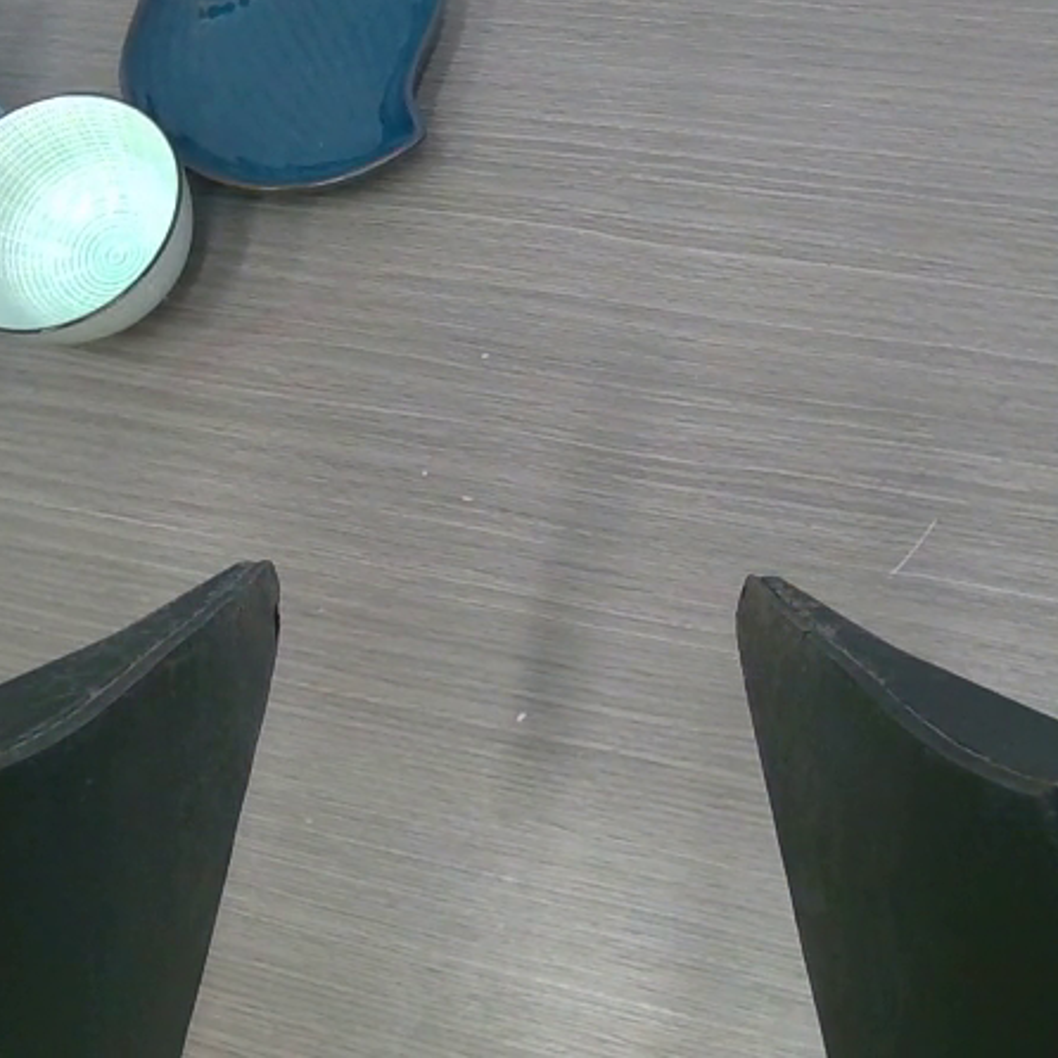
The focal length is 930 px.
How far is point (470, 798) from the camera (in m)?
0.354
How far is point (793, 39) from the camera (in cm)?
43.0
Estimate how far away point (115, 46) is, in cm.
47.2
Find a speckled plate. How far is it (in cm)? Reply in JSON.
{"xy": [283, 36], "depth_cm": 44.4}
